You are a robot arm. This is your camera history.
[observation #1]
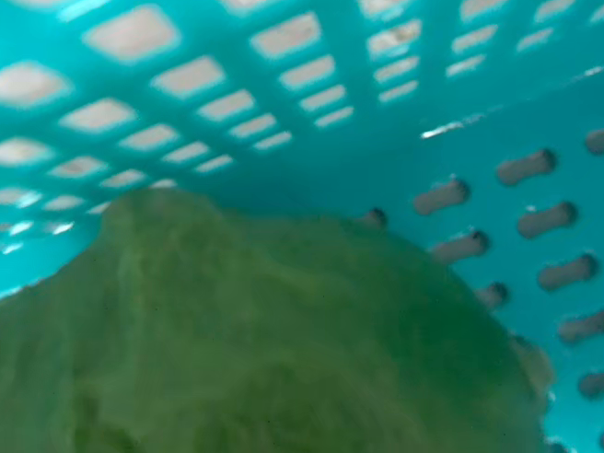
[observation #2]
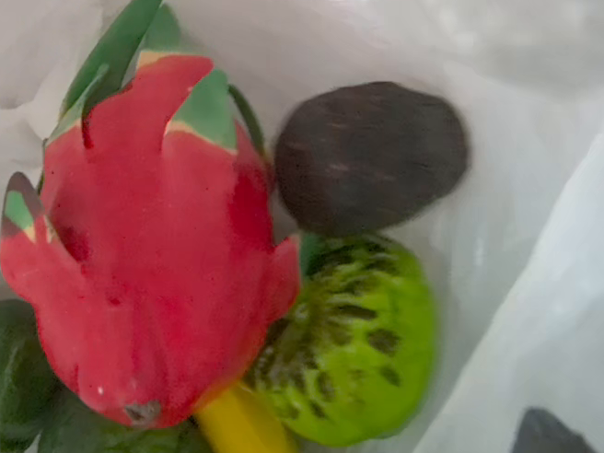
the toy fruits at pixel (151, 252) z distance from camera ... 180 mm
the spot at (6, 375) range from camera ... 229 mm
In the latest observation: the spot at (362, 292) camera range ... 225 mm
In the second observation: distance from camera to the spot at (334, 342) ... 220 mm
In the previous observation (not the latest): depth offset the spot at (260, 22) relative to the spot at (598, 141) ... -56 mm
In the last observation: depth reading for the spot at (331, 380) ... 220 mm
